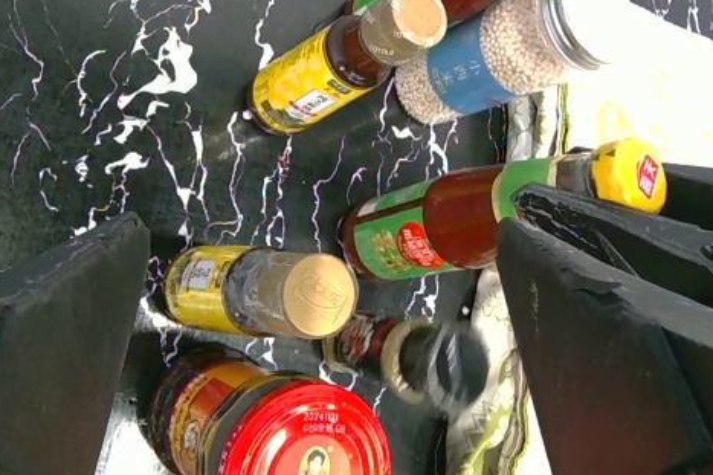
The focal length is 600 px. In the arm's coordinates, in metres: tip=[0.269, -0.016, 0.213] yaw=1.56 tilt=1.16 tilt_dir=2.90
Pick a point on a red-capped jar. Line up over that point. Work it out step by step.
Red-capped jar: at (264, 442)
Going straight down, the gripper lands at: (154, 264)
Offset right in the image ≈ 0.015 m
Offset up in the image ≈ -0.065 m
Image right, in the arm's axes = (cos(yaw), sin(yaw)) = (cos(1.56), sin(1.56)) = (0.011, 1.000)
Image up, in the arm's axes = (-sin(yaw), cos(yaw)) = (-1.000, 0.011)
Move = offset right × image right + offset up × image up = 0.015 × (0.011, 1.000) + (-0.065) × (-1.000, 0.011) = (0.065, 0.014) m
Target = tip + move = (0.269, -0.016) + (0.065, 0.014) = (0.334, -0.002) m
Distance to move = √(0.065² + 0.014²) = 0.066 m
Already lined up (within 0.02 m)? 0.066 ≥ 0.02, so no
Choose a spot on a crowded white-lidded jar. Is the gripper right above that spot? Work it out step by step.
Crowded white-lidded jar: at (561, 25)
Going straight down, the gripper lands at: (154, 264)
Offset right in the image ≈ 0.160 m
Offset up in the image ≈ 0.118 m
Image right, in the arm's axes = (cos(yaw), sin(yaw)) = (cos(1.56), sin(1.56)) = (0.011, 1.000)
Image up, in the arm's axes = (-sin(yaw), cos(yaw)) = (-1.000, 0.011)
Move = offset right × image right + offset up × image up = 0.160 × (0.011, 1.000) + 0.118 × (-1.000, 0.011) = (-0.116, 0.161) m
Target = tip + move = (0.269, -0.016) + (-0.116, 0.161) = (0.153, 0.145) m
Distance to move = √((-0.116)² + 0.161²) = 0.198 m
Lined up (within 0.02 m)? 0.198 ≥ 0.02, so no
